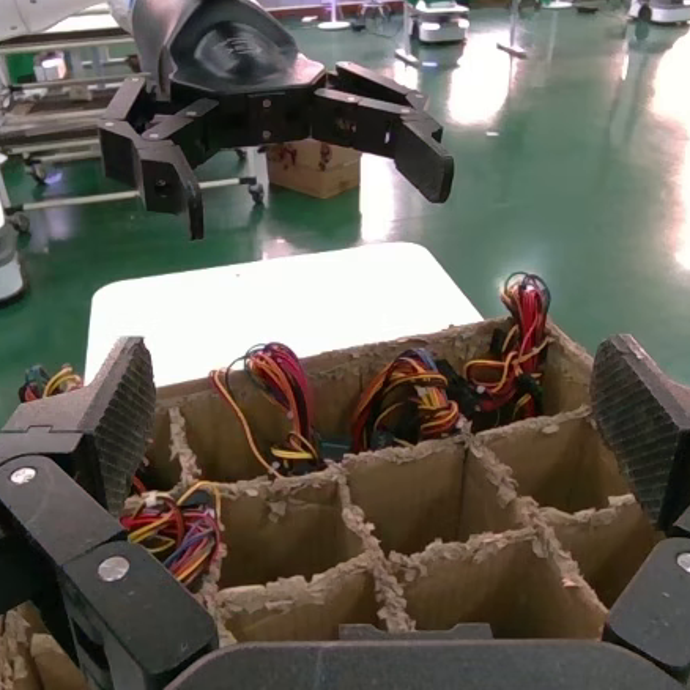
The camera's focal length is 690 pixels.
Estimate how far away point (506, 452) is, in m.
0.46
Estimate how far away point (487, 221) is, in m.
2.81
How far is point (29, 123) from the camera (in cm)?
287.3
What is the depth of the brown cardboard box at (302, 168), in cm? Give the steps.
Real size ~ 40.4 cm
Endpoints: (268, 168), (359, 168)
Apparent size = 359 - 268 = 91 px
Depth = focal length * real size / apparent size = 690 * 40.4 / 91 = 306.3 cm
